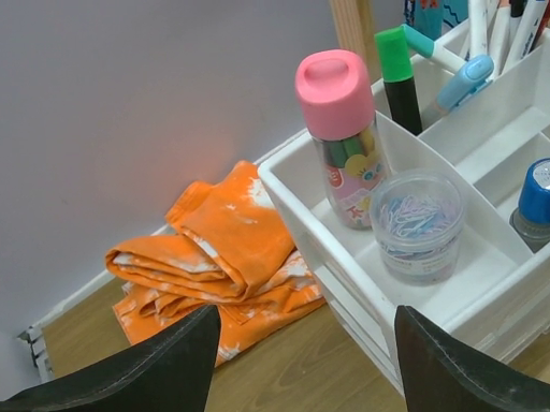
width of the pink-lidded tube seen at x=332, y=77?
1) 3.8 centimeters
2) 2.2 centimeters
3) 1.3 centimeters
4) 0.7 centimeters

1

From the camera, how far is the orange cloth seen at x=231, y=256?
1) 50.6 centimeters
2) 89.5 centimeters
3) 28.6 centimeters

1

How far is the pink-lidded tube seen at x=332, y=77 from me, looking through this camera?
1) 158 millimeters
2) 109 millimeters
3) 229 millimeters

3

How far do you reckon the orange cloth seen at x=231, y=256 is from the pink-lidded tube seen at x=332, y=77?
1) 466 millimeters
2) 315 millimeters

2

